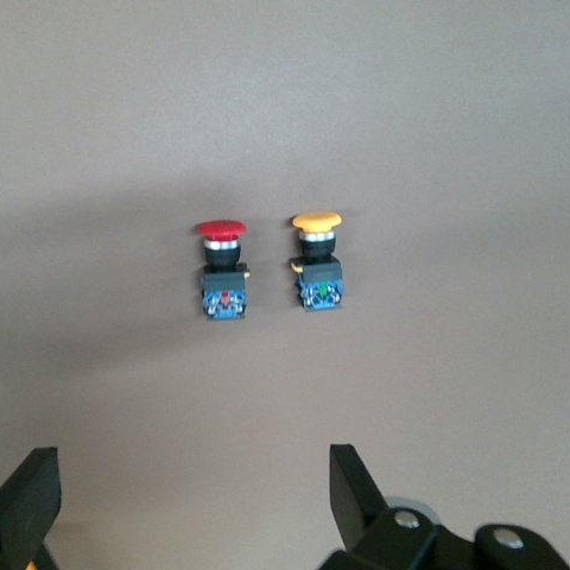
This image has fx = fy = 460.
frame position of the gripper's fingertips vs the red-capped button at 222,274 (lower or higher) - Lower.
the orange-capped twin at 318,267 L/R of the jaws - Right.
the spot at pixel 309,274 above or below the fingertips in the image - Above.
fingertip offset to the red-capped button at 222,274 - 1.1 cm to the right, 4.5 cm up and 21.1 cm forward.
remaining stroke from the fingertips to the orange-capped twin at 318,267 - 21.6 cm.
